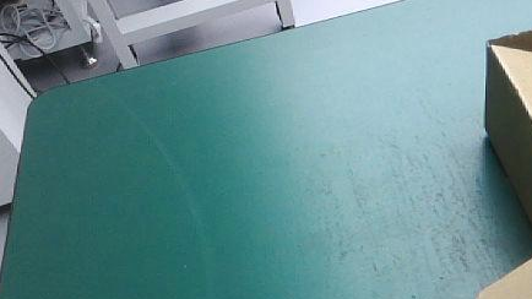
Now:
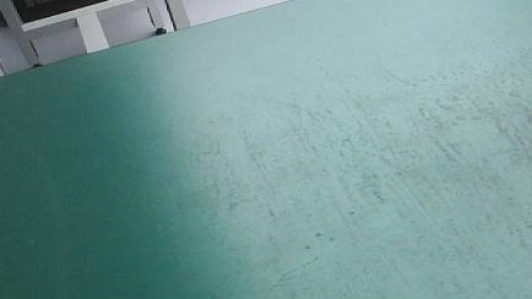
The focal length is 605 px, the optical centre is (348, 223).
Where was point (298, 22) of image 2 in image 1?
[400, 36]
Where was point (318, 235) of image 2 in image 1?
[413, 297]
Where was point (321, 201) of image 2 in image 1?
[416, 261]
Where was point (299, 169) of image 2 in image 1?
[398, 223]
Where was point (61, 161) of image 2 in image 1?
[199, 182]
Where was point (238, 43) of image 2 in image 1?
[344, 56]
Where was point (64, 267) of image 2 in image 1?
[214, 297]
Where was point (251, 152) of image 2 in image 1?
[358, 197]
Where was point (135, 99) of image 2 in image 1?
[255, 117]
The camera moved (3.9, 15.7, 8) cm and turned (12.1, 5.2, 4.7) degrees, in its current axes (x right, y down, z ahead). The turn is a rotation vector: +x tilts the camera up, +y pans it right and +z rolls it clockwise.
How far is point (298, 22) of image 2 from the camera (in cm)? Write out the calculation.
Match in image 1: (400, 36)
Lens distortion: small
Corrected for the turn = (400, 36) rotated by (-12.1, -5.2, -4.7) degrees = (334, 168)
Shift in y = 168 - 22 = 146 px
Pixels from centre = 168 - 223 = -55 px
Depth = (focal length * move down - pixels from centre * move ahead) / shift = (605 * 15.7 - (-55) * 8) / 146 = (9498.5 - (-440)) / 146 = 9938.5 / 146 = 68.1 cm
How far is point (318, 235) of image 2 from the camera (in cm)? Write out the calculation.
Match in image 1: (413, 297)
Lens distortion: small
Corrected for the turn = (413, 297) rotated by (-12.1, -5.2, -4.7) degrees = (371, 428)
Shift in y = 428 - 235 = 193 px
Pixels from centre = 428 - 223 = 205 px
Depth = (focal length * move down - pixels from centre * move ahead) / shift = (605 * 15.7 - 205 * 8) / 193 = (9498.5 - 1640) / 193 = 7858.5 / 193 = 40.7 cm
